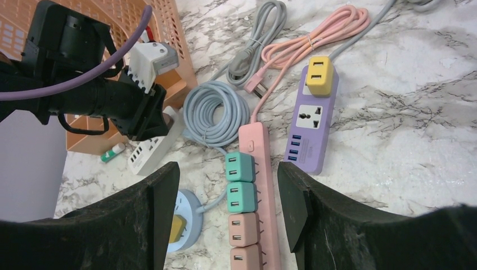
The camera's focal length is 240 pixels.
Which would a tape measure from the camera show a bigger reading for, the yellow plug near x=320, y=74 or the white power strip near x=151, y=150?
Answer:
The white power strip.
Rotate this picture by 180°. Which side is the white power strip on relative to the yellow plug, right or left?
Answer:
Right.
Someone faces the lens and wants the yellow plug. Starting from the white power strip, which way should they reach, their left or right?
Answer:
Left.
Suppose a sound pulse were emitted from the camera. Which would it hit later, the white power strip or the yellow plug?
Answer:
The white power strip.
